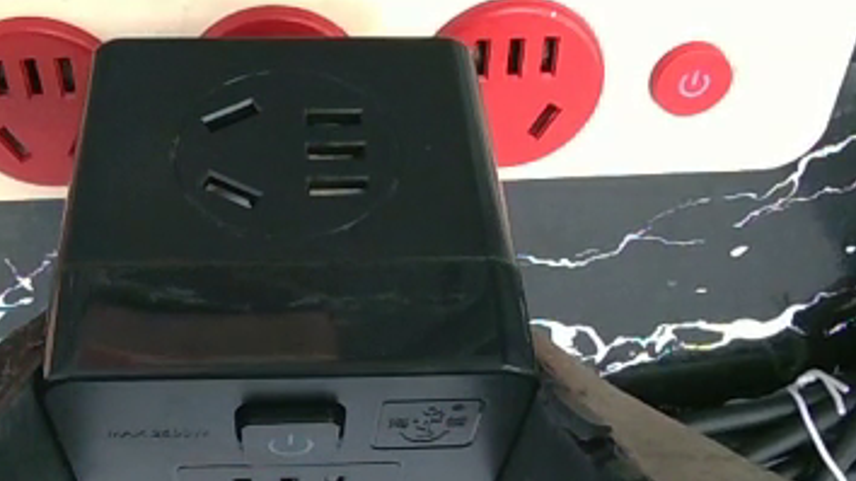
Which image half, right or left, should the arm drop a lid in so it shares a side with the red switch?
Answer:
right
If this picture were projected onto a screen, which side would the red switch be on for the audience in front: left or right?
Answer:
right
